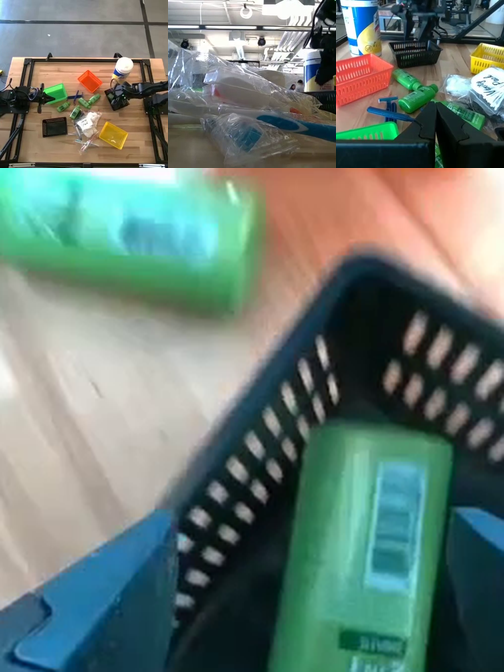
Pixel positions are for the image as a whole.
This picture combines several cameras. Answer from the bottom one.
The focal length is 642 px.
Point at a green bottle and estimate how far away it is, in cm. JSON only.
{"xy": [354, 601], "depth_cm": 14.6}
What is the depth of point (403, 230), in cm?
20.3
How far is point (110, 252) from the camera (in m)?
0.182
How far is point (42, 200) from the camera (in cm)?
18.5
